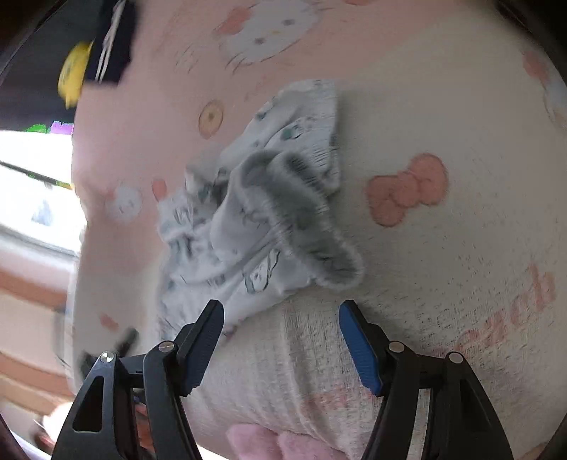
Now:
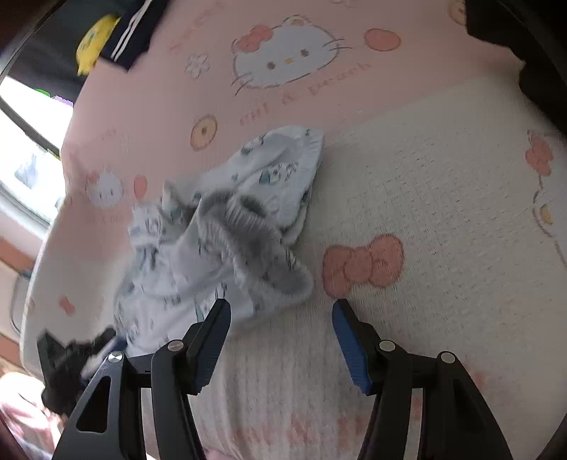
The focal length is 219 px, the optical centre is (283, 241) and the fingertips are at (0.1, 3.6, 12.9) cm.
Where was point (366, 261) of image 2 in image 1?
[411, 183]
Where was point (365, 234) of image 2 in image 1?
[402, 158]
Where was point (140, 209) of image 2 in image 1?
[165, 202]
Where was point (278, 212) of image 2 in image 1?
[312, 160]
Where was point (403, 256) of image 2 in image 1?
[445, 171]
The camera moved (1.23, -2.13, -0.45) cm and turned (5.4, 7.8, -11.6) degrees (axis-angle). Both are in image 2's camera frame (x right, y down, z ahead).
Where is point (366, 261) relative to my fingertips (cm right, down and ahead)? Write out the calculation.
Match in image 1: (411, 183)
Lens distortion: too large to triangulate
Depth by eye ≈ 13.7 cm
Right of the camera ≈ 5.5 cm
Down from the camera ≈ 1.3 cm
Offset = (right, down, depth) - fingertips = (5.5, 1.3, 13.7) - (0.1, 3.6, 12.9) = (5.4, -2.3, 0.8) cm
Is that point where the fingertips would close? no
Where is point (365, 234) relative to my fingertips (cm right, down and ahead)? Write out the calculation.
Match in image 1: (402, 158)
Lens distortion: too large to triangulate
Depth by eye ≈ 14.5 cm
Right of the camera ≈ 5.7 cm
Down from the camera ≈ -0.5 cm
Offset = (right, down, depth) - fingertips = (5.7, -0.5, 14.5) - (0.1, 3.6, 12.9) = (5.6, -4.1, 1.6) cm
Is that point where the fingertips would close? no
